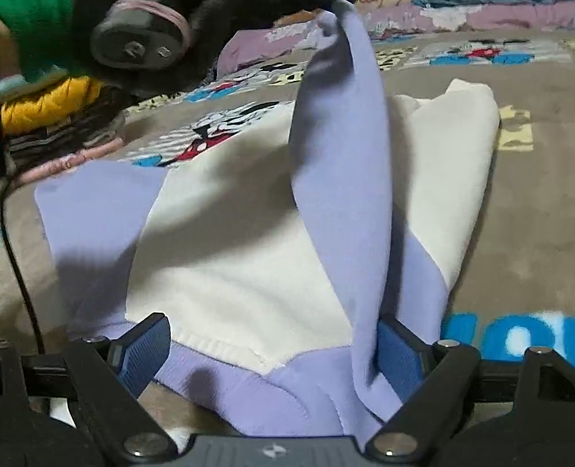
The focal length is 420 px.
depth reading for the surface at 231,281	8 inches
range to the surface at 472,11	40 inches
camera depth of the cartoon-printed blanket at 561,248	7 inches
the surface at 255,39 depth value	59 inches
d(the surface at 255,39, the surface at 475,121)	55 inches
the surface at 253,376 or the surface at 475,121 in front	The surface at 253,376
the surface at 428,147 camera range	10 inches
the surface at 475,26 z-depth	40 inches
